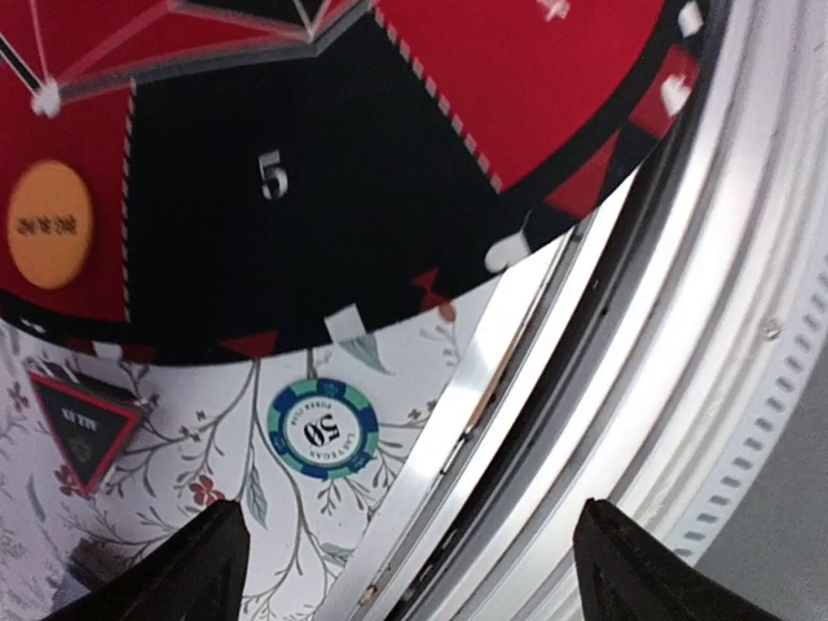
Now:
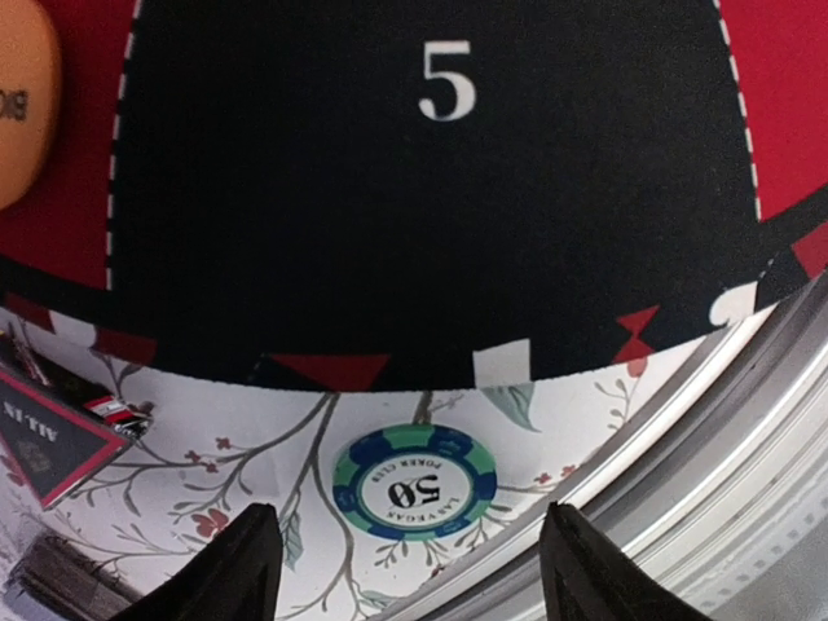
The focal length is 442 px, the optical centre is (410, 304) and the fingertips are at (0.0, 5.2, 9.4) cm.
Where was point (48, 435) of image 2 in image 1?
[91, 426]
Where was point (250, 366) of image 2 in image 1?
[206, 351]
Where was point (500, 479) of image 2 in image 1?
[380, 417]
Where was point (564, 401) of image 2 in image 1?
[402, 348]
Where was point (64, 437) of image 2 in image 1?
[101, 424]
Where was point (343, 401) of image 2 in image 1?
[263, 368]
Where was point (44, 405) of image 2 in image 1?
[87, 401]
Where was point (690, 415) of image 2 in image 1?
[564, 351]
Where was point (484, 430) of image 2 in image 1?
[353, 377]
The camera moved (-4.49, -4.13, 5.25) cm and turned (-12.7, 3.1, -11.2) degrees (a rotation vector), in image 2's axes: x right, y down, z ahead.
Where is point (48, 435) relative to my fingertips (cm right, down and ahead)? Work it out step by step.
In image 1: (91, 426)
Lens distortion: too large to triangulate
Estimated depth ≈ 8.2 cm
Right of the camera ≈ -9.1 cm
Down from the camera ≈ 3.3 cm
Offset = (right, down, depth) - fingertips = (-9.1, 3.3, 8.2) - (0.0, 5.2, 9.4) = (-9.1, -1.9, -1.2) cm
Between the fingers? no
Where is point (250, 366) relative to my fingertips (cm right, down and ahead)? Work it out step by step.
In image 1: (206, 351)
Lens distortion: significant, but it mostly cancels in the depth
Corrected for the turn = (206, 351) rotated by (12.7, -3.1, 11.2) degrees = (178, 208)
Disparity in y = 208 - 366 = -158 px
Pixels from centre = 208 - 304 = -96 px
Depth = (focal length × move down - pixels from centre × move ahead) / disparity = (442 × (-4.13) - (-96) × 5.25) / (-158) = (-1825.46 - (-504)) / (-158) = -1321.46 / (-158) = 8.4 cm
Right of the camera ≈ -3.2 cm
Down from the camera ≈ 1.2 cm
Offset = (right, down, depth) - fingertips = (-3.2, 1.2, 8.4) - (0.0, 5.2, 9.4) = (-3.2, -4.0, -1.0) cm
Between the fingers? no
